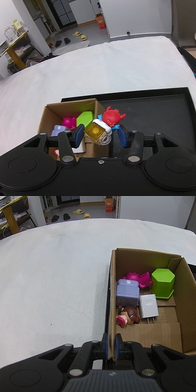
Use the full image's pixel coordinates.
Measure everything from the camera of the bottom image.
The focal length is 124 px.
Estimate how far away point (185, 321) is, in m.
0.201
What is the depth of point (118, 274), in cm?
25.6
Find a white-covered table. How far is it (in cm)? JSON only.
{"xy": [47, 279], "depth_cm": 29.4}
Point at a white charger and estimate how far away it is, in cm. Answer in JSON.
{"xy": [148, 305], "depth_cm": 22.7}
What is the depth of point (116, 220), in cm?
48.3
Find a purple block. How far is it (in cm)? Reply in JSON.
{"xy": [127, 293], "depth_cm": 21.0}
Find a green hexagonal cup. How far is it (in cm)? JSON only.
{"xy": [163, 282], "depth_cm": 22.0}
